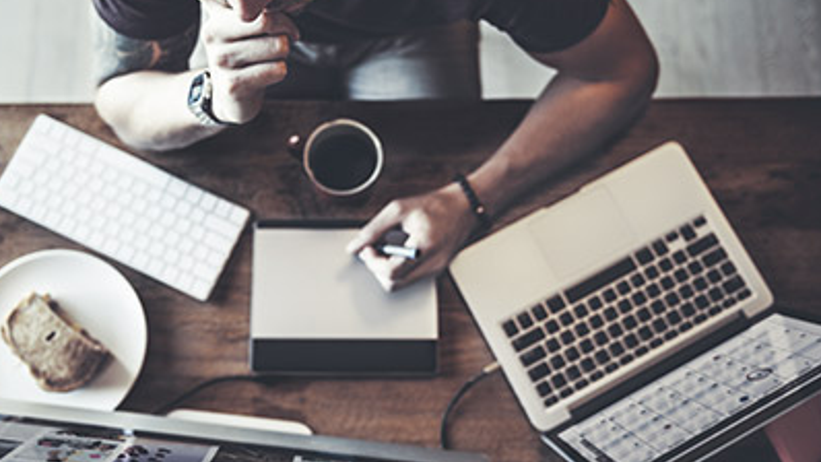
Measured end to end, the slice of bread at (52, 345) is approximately 0.116 metres.
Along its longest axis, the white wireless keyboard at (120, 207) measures 0.284 metres.
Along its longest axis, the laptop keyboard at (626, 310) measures 0.271 metres.
